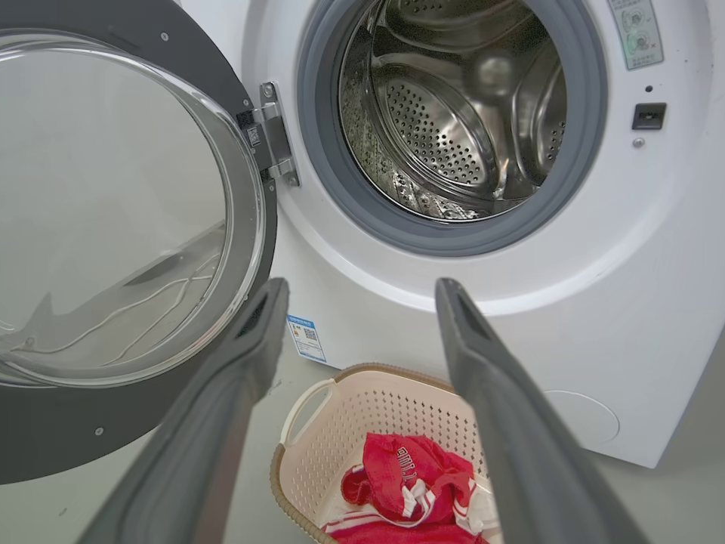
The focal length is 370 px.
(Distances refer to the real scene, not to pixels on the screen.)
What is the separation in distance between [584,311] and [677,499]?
1.050ft

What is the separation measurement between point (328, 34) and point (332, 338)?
1.547 ft

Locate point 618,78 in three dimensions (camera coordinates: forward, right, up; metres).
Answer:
(0.308, 0.214, 0.162)

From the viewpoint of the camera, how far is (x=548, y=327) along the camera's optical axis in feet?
1.474

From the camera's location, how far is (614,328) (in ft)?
1.346

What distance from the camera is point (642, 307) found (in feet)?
1.259

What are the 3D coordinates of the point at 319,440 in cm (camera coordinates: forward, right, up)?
(53.1, -6.3, -24.1)

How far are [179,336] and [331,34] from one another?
40.3cm

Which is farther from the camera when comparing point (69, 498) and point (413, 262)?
point (69, 498)

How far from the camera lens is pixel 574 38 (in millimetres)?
307

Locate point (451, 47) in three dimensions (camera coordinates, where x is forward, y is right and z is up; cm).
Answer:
(68.6, 16.5, 41.9)

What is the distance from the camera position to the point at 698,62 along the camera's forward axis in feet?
0.899

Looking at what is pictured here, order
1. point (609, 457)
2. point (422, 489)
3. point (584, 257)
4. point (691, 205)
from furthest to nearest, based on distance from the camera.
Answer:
point (609, 457) → point (422, 489) → point (584, 257) → point (691, 205)

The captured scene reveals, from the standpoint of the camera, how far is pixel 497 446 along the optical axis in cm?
7.1

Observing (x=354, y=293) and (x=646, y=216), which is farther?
(x=354, y=293)

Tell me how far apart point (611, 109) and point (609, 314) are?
8.31 inches

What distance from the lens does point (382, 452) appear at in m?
0.545

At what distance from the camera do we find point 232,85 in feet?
1.439

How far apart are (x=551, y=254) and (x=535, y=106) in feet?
1.282

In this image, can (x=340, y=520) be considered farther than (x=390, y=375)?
No

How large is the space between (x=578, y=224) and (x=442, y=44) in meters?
0.491

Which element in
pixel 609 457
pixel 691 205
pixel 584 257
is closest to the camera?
pixel 691 205

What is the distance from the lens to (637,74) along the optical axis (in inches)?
11.79
